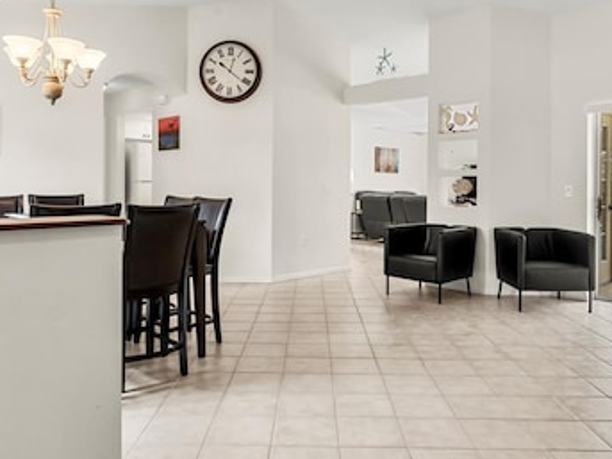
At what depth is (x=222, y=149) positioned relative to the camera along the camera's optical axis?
6.66m

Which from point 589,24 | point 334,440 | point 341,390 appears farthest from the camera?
point 589,24

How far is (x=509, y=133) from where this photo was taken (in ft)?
19.6

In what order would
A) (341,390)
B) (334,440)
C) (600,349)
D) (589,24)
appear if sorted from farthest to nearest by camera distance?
(589,24), (600,349), (341,390), (334,440)

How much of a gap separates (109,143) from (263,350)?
585 centimetres

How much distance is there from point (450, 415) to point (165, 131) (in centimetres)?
515

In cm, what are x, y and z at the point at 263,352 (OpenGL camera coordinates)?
(-29, -81, -400)

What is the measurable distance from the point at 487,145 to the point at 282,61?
2.43m

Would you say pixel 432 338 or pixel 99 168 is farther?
pixel 99 168

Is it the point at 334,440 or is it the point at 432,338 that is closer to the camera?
the point at 334,440

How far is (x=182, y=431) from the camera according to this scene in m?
2.73

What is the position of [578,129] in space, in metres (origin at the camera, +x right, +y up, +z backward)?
(2.75, 1.02, -6.02)

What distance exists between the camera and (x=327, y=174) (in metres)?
7.35

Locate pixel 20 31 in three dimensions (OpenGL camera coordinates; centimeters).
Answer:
(-295, 205, -602)

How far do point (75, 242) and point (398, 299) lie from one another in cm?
435

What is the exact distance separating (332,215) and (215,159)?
1697 millimetres

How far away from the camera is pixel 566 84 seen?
19.9 ft

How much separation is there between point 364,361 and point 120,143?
20.9 ft

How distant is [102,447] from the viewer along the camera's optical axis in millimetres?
1985

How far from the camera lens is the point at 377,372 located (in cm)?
362

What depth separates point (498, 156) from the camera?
5929mm

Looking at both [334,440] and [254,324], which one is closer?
[334,440]

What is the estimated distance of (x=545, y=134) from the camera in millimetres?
6153
